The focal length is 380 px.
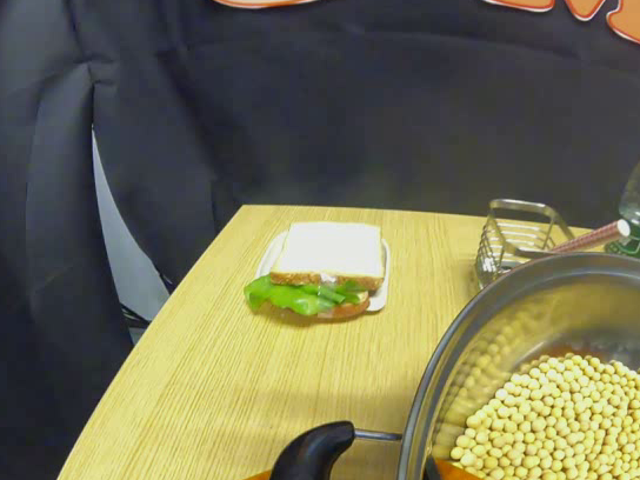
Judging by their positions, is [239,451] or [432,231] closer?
[239,451]

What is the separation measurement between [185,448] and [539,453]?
0.198 meters

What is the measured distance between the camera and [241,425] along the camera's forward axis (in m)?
0.199

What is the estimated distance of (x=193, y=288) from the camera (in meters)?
0.330

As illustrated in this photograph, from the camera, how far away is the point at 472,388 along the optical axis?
0.160m

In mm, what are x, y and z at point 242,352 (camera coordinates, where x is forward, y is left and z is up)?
(256, 57, -90)

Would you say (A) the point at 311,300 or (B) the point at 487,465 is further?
(A) the point at 311,300

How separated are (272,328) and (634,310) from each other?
0.843 ft

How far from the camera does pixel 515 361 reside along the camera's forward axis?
17.6cm

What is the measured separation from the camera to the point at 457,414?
0.151 metres

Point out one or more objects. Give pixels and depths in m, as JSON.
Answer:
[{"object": "sandwich plate", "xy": [321, 268], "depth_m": 0.266}]

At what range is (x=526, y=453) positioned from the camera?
129 mm

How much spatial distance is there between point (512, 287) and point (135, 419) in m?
0.244

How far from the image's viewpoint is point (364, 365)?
240 millimetres

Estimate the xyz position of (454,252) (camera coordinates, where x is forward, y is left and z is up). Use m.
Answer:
(0.367, -0.137, -0.012)

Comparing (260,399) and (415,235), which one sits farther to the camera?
(415,235)

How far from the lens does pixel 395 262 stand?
0.354m

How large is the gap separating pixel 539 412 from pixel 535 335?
5.1cm
